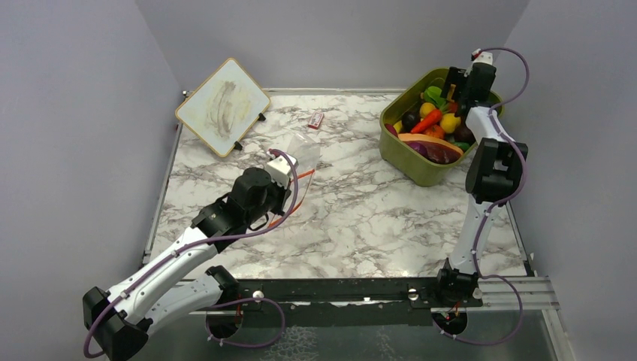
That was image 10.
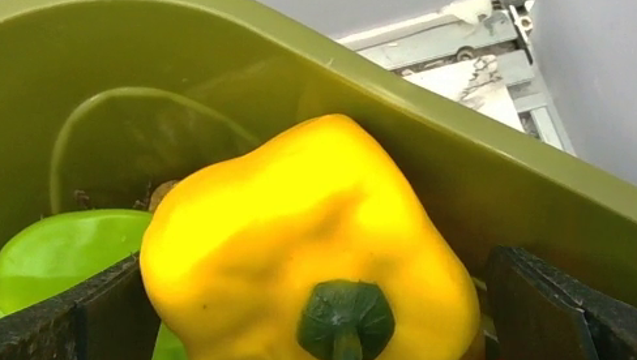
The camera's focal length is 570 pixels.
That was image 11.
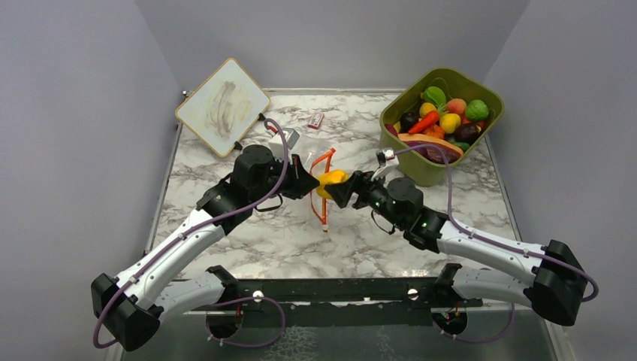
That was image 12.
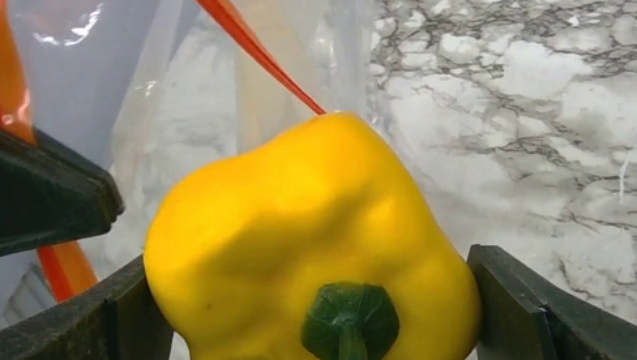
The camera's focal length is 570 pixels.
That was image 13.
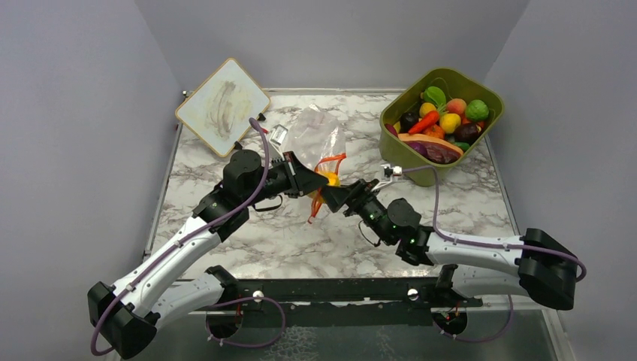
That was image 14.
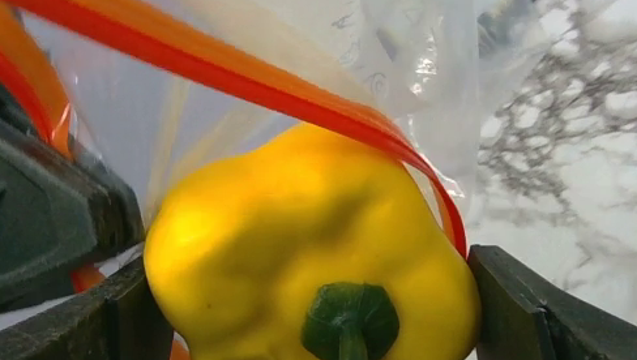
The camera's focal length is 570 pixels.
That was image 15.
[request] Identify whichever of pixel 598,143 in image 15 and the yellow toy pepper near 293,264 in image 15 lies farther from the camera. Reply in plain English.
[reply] Checking pixel 598,143 in image 15 against the yellow toy pepper near 293,264 in image 15, the farther from the camera turns out to be pixel 598,143 in image 15.
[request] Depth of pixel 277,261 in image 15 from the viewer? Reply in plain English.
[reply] From where the picture was taken, pixel 277,261 in image 15 is about 11.2 centimeters away.
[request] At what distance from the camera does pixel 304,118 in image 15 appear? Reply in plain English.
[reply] From where the picture was taken, pixel 304,118 in image 15 is about 11.8 centimeters away.
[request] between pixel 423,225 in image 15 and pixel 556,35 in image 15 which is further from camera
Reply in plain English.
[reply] Of the two, pixel 423,225 in image 15 and pixel 556,35 in image 15, the farther is pixel 556,35 in image 15.
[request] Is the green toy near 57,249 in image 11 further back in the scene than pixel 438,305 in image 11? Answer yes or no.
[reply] Yes.
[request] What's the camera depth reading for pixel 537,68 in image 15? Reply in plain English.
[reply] Pixel 537,68 in image 15 lies at roughly 48.6 centimeters from the camera.
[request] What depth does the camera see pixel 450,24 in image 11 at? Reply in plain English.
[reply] Seen from the camera, pixel 450,24 in image 11 lies at a depth of 34.5 centimeters.
